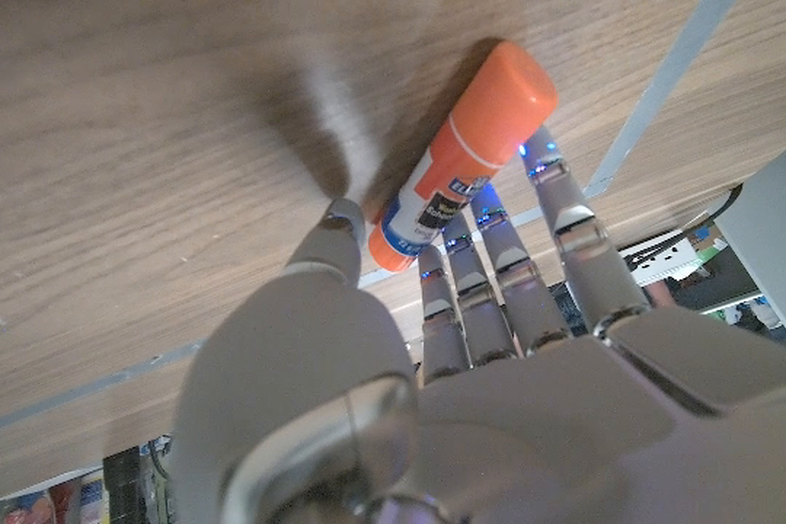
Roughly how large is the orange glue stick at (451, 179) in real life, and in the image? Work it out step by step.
Actual size: about 10.2 cm
Edge pixels: (387, 270), (536, 61)
Apparent size = sqrt((536 - 387)^2 + (270 - 61)^2) = 257 px
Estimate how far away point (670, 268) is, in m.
0.411
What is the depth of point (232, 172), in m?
0.116
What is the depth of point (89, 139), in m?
0.090
